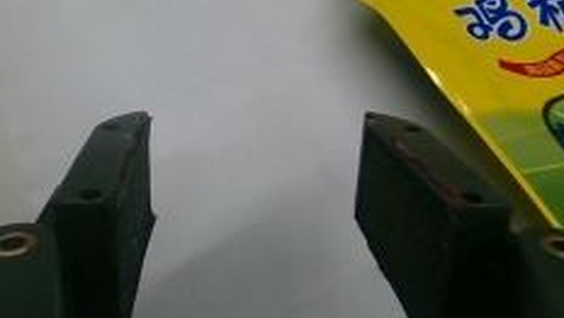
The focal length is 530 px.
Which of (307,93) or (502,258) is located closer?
(502,258)

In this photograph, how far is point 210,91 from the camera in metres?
0.151

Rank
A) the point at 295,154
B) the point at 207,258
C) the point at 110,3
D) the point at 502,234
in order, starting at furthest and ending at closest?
the point at 110,3
the point at 295,154
the point at 207,258
the point at 502,234

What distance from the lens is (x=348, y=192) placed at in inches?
5.43

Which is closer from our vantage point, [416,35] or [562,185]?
[562,185]

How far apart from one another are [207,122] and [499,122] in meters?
0.072

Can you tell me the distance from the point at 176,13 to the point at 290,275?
9.5 cm

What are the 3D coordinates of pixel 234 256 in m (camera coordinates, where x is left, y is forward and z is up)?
(0.011, 0.123, -0.022)

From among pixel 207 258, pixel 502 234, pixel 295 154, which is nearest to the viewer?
pixel 502 234

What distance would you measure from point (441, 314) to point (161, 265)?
64 millimetres

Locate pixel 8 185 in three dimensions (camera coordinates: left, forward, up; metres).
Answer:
(0.069, 0.126, -0.007)

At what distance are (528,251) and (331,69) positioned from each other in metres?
0.100

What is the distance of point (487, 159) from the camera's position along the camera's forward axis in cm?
14.9

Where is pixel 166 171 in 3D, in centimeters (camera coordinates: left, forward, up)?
(3.0, 13.4, -0.3)

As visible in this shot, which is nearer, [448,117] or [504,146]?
[504,146]

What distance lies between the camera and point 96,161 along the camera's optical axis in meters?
0.077

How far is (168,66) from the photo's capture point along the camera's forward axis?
155mm

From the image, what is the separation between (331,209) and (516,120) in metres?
0.048

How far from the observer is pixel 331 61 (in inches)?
6.44

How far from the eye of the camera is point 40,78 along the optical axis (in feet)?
0.479

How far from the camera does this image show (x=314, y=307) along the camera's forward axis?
119 mm

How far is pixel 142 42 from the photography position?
159mm

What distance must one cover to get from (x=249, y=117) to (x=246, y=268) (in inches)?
1.74
